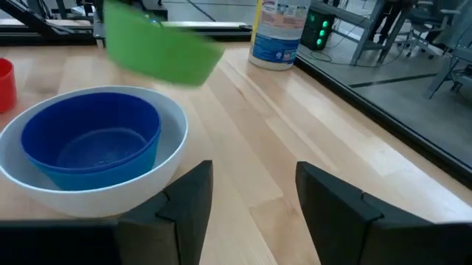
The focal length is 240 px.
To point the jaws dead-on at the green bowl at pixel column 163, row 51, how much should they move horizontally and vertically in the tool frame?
Left: 7cm, up: 5cm.

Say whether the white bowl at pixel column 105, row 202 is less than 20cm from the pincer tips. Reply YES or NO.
YES.

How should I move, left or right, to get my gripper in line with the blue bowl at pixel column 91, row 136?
Left.

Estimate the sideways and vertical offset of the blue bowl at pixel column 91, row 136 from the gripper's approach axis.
Left: 18cm, down: 5cm.

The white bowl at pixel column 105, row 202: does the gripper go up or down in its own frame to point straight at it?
Down.

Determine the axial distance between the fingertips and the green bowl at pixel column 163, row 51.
11cm.

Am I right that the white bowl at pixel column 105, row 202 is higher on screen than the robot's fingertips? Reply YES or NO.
NO.

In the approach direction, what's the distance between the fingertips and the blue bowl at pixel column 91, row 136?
16cm.

